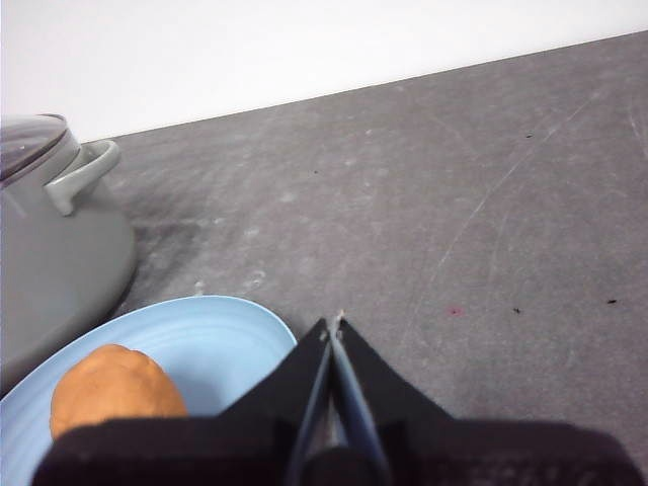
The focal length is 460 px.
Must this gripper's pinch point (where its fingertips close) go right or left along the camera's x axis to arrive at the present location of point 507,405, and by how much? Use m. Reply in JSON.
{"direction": "right", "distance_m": 0.088}

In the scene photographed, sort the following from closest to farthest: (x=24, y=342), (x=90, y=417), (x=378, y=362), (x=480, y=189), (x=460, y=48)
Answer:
1. (x=378, y=362)
2. (x=90, y=417)
3. (x=24, y=342)
4. (x=480, y=189)
5. (x=460, y=48)

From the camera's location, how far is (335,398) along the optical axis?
0.11m

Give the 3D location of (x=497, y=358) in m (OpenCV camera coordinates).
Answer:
(0.091, 0.065, 0.254)

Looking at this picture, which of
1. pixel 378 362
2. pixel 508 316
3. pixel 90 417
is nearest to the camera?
pixel 378 362

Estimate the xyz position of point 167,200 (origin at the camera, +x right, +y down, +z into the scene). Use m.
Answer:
(-0.195, -0.048, 0.542)

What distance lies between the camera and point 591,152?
1.329ft

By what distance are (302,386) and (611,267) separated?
0.882 feet

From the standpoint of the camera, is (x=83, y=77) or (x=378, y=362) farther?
(x=83, y=77)

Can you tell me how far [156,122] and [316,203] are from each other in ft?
1.61

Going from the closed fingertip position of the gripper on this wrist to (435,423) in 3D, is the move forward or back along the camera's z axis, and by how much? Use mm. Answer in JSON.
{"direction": "back", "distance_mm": 76}

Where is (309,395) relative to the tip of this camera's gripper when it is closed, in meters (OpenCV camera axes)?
(-0.004, 0.003, -0.047)

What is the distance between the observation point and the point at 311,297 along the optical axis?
33.5 centimetres

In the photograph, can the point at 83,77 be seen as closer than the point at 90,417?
No

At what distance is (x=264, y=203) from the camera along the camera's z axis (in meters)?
0.48

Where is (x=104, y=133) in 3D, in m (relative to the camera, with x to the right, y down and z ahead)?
(-0.412, -0.197, 0.831)

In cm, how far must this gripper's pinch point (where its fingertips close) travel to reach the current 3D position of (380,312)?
17.6

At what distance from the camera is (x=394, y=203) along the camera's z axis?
1.362 feet

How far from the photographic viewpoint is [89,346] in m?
0.32

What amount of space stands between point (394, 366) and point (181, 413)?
0.12m

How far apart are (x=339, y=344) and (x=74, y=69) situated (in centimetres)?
84.4

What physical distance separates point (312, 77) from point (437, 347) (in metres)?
0.57

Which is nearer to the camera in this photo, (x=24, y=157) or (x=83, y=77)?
(x=24, y=157)

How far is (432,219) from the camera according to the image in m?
0.38

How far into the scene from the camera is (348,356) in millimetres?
103

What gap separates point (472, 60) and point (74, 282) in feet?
2.00

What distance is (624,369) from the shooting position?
23.2cm
